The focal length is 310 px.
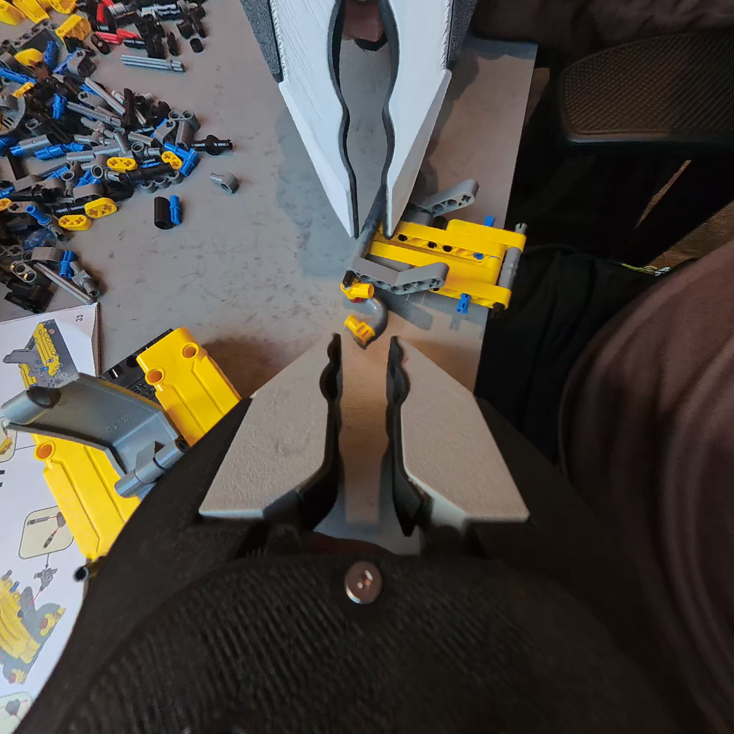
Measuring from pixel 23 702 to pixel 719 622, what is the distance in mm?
293

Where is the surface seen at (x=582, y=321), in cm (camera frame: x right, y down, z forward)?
(17.2, -3.7, 24.6)

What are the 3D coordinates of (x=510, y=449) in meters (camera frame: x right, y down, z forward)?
(0.036, 0.021, 0.078)

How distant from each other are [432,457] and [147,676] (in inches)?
2.35

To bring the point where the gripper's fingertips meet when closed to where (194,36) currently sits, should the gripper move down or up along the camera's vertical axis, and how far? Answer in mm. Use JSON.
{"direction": "up", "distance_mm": 216}

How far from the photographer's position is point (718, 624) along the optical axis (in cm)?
14.3

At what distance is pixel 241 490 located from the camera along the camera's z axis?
68 mm

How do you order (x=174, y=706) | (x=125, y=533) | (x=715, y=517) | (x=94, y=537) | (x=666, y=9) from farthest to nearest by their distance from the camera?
(x=666, y=9) > (x=715, y=517) > (x=94, y=537) > (x=125, y=533) > (x=174, y=706)

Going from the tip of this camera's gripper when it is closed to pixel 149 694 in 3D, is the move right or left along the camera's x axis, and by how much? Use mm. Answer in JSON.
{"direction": "left", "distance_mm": 27}

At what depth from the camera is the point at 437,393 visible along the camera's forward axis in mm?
96

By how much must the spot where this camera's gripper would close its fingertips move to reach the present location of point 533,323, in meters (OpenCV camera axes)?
(0.136, -0.020, 0.098)

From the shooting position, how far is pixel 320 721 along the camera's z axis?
0.123 feet

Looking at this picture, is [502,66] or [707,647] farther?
[502,66]

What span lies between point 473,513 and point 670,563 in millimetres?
175

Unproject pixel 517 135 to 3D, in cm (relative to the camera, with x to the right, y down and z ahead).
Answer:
(9.5, -14.5, 19.4)

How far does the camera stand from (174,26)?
0.219 m

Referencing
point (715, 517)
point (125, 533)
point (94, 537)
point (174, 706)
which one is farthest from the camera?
point (715, 517)

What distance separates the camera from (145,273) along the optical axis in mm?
172

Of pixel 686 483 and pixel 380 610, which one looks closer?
pixel 380 610

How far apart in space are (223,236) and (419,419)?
16.1cm

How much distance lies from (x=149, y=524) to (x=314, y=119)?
0.489 ft

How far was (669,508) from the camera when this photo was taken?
15.7 cm

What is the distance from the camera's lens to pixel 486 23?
0.205m

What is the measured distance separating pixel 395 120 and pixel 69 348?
0.191 meters

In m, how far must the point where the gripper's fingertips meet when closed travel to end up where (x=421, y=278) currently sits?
0.037

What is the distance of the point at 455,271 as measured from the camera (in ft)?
0.497

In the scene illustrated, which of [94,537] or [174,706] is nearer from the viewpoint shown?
[174,706]
